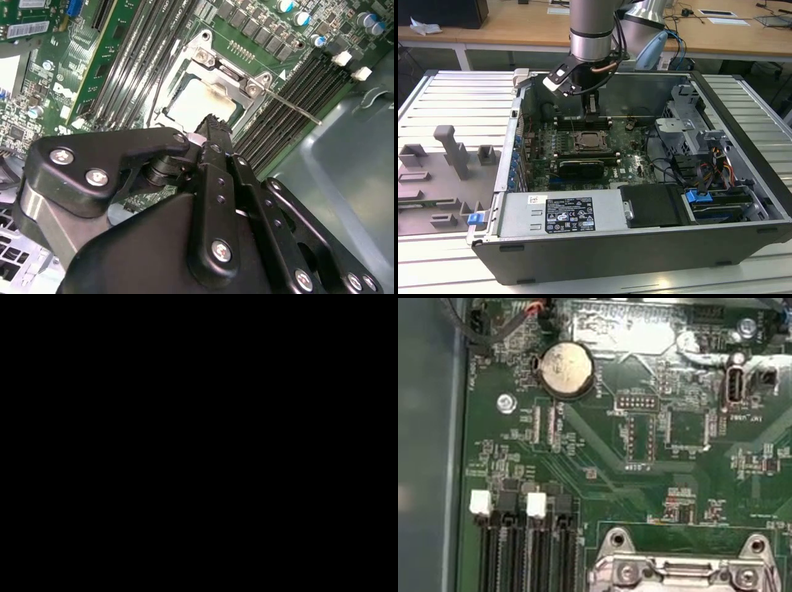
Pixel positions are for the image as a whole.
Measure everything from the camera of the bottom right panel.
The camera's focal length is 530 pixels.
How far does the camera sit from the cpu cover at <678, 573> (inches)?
8 in
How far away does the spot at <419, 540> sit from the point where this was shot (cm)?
19 cm
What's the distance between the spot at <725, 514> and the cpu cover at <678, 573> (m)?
0.03 m
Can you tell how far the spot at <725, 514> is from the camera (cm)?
21 cm
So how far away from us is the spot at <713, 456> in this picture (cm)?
21 cm
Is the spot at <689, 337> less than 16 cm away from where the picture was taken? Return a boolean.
false
